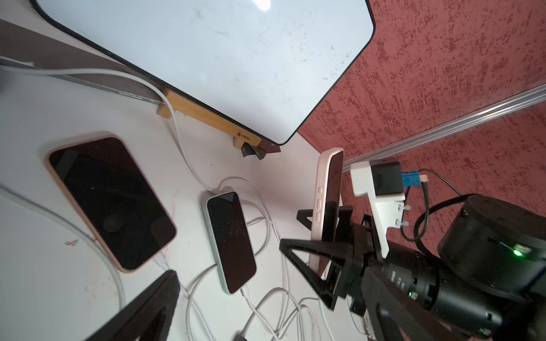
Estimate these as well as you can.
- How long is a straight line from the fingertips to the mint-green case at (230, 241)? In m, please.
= 0.253
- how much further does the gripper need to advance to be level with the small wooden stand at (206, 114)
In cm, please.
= 25.8
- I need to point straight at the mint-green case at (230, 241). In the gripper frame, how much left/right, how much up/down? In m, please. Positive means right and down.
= -0.070, 0.165
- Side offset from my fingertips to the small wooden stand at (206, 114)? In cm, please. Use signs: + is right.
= -10.6
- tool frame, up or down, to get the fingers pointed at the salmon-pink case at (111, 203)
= down
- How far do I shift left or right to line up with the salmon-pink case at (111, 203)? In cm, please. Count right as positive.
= -18.7
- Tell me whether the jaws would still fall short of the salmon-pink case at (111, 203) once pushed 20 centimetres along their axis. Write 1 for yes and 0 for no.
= 0
